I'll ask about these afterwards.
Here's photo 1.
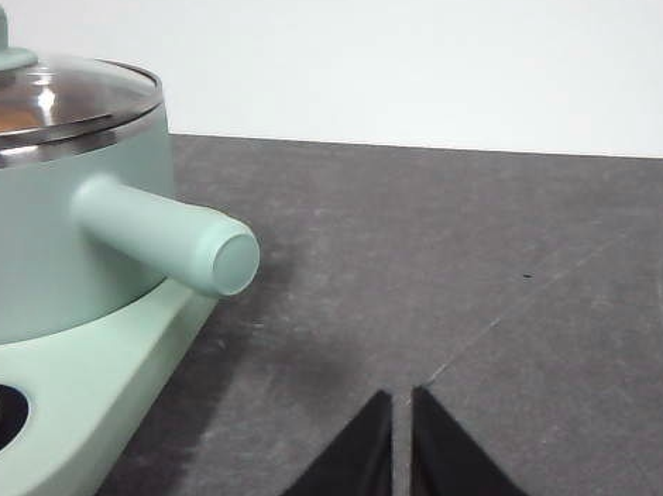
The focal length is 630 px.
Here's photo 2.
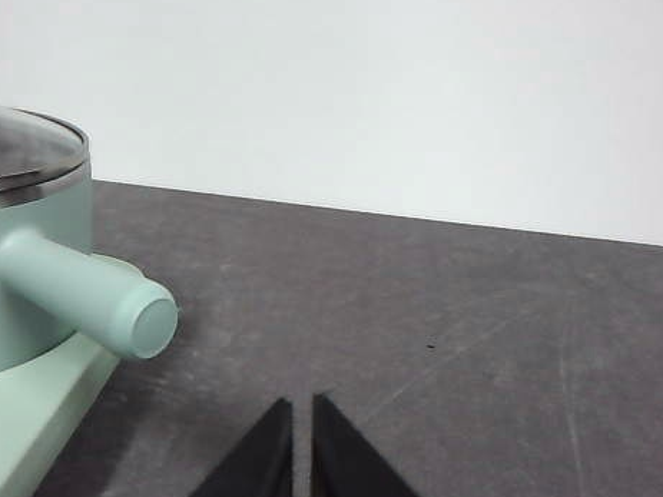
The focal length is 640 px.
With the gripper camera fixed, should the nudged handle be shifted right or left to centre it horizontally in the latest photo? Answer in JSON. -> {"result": "right"}
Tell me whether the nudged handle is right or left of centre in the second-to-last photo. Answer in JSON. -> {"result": "left"}
